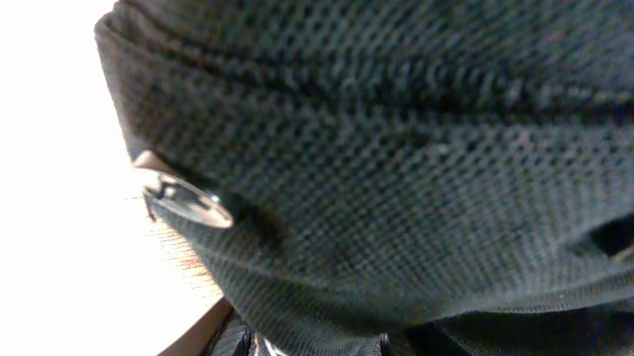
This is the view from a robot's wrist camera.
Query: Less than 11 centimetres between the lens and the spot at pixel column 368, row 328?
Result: Yes
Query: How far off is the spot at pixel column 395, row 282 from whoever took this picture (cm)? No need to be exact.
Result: 6 centimetres
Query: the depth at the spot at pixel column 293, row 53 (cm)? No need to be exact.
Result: 5 centimetres
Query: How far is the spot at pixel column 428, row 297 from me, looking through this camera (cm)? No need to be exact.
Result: 6 centimetres
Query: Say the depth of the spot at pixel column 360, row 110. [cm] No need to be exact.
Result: 5 centimetres
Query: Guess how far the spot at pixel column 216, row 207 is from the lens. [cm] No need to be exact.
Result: 6 centimetres
